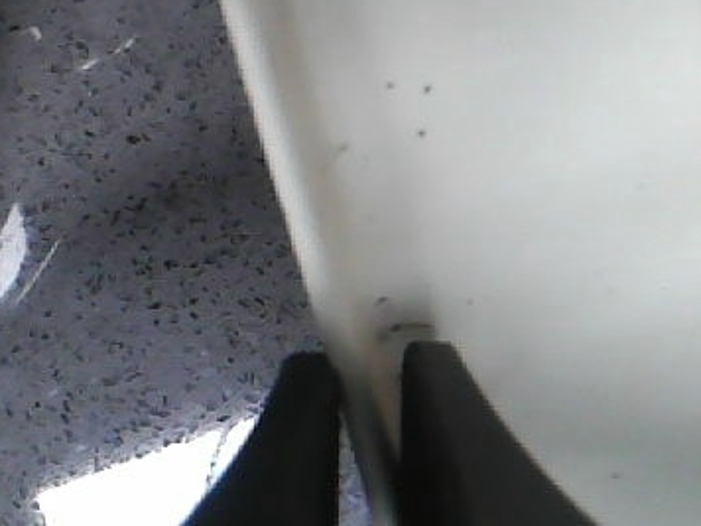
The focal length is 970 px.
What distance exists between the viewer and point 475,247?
0.424 ft

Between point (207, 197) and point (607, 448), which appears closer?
point (607, 448)

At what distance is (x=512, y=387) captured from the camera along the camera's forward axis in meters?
0.135

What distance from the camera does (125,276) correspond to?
24.9 centimetres

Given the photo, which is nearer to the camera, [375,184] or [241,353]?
[375,184]

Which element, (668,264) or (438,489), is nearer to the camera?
(438,489)

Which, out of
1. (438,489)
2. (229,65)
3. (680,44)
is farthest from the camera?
(229,65)

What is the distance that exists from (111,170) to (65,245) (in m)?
0.022

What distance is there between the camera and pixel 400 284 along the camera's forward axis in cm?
13.1

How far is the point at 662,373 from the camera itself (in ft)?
0.442

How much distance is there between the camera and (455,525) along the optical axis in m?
0.082

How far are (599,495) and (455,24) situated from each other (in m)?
0.069

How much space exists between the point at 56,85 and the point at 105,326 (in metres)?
0.062

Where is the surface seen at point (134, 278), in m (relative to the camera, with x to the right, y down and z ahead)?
(-0.055, 0.004, 0.250)

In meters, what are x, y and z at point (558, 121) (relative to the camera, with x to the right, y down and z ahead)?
(0.027, -0.018, 0.125)

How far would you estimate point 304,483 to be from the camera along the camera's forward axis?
0.087 m

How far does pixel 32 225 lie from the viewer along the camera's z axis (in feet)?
0.814

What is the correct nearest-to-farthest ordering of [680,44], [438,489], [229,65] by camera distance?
[438,489]
[680,44]
[229,65]

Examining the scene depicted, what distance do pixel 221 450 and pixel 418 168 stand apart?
14.7cm

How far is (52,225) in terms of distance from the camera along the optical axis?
24.8 cm

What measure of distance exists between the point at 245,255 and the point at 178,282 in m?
0.018

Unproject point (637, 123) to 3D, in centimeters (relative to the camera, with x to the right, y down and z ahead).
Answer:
(3.7, -1.8, 12.5)
